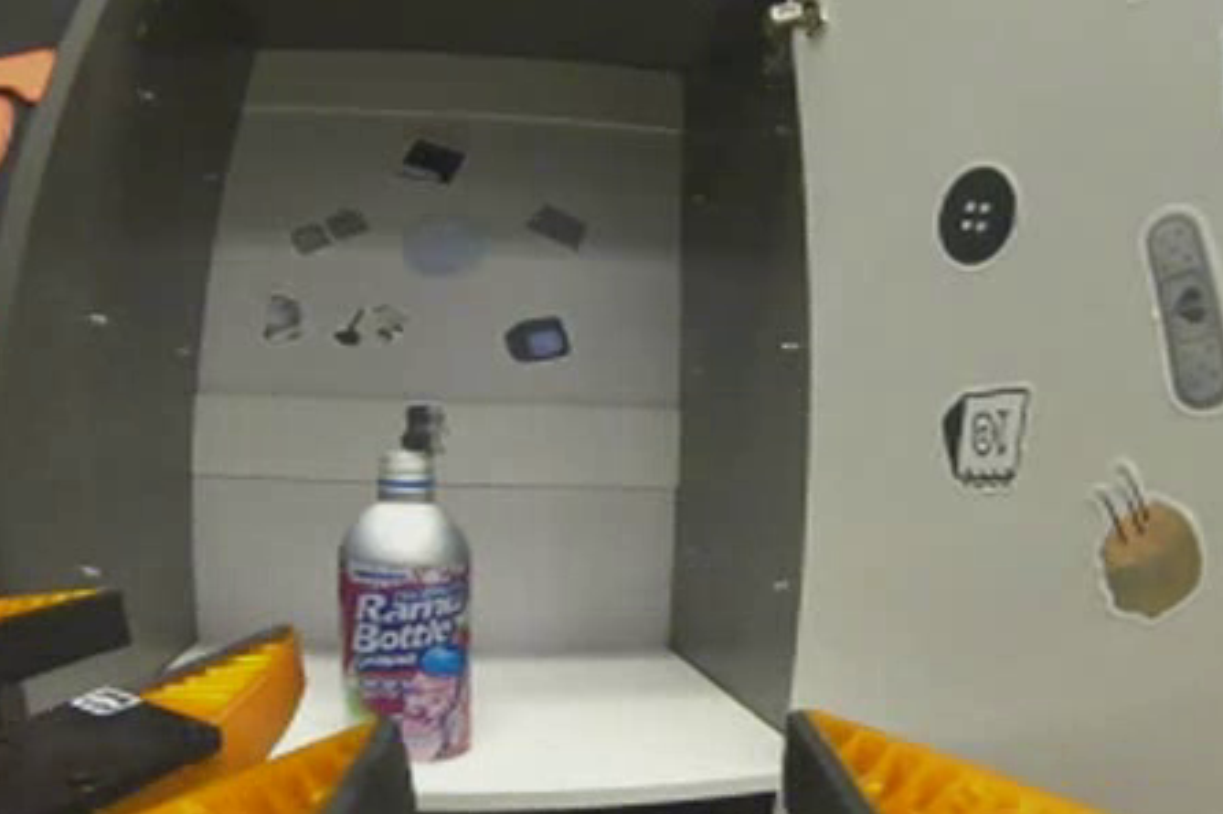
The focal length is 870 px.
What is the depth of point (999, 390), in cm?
25.8
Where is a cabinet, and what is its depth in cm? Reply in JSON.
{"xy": [113, 206], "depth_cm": 40.6}
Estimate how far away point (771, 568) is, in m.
0.48
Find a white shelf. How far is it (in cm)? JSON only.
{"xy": [596, 733], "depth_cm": 47.3}
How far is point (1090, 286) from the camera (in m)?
0.21
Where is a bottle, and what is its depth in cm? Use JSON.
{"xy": [407, 618], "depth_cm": 39.8}
